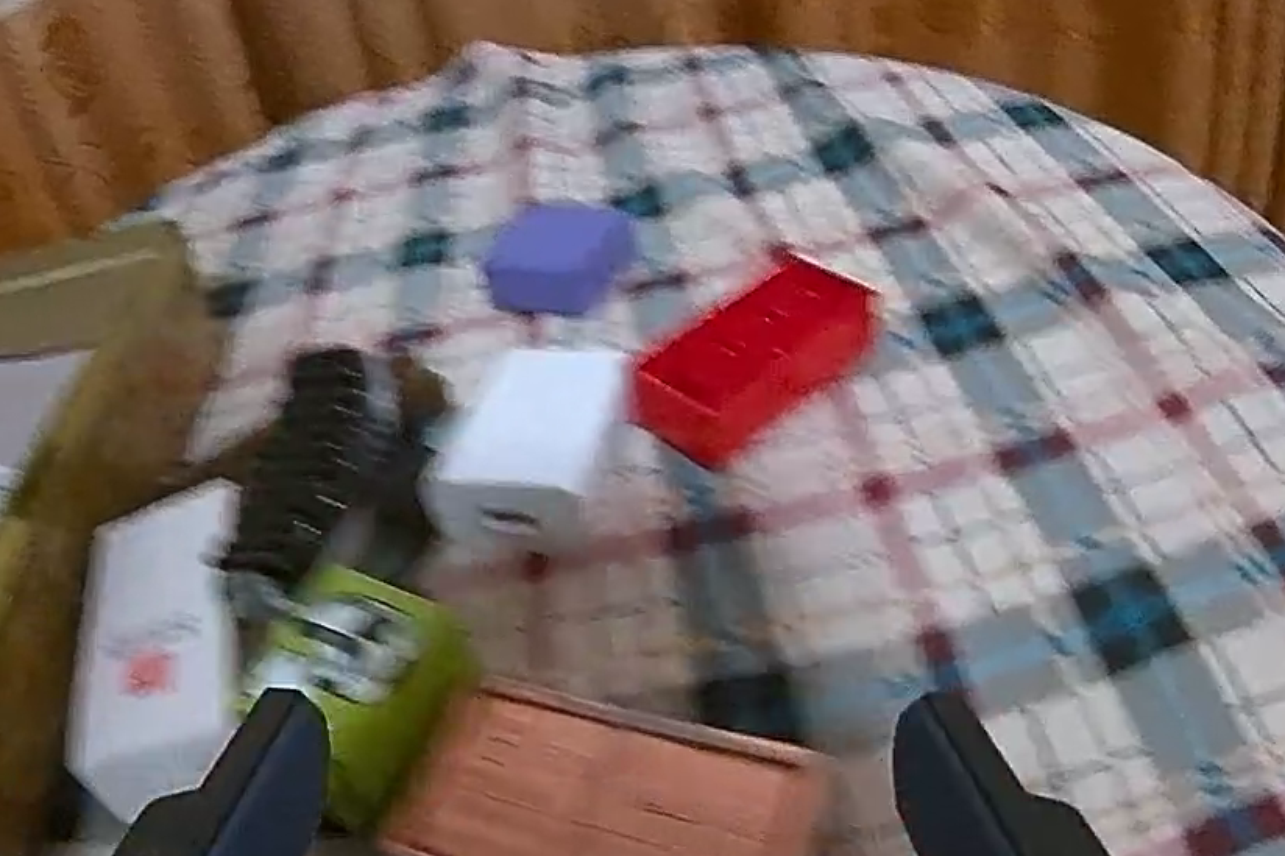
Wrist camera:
### Suppose two grippers wait at opposite side edges of the image. Which one, right or left, has the shorter reach to the plaid cloth seen at (1065, 501)?
A. left
B. right
B

### Which of the two gets the larger horizontal pixel coordinate, the red block seen at (754, 353) or the purple block seen at (559, 259)?
A. the red block
B. the purple block
A

### Cutting the photo along a vertical line between the green block seen at (371, 664) and the red block seen at (754, 353), which half, right or left, would the green block seen at (371, 664) end up in?
A. left
B. right
A

### After a pan to centre the green block seen at (371, 664) that goes twice as far as needed, on which side of centre does the green block seen at (371, 664) end up, left or right?
A. left
B. right
B

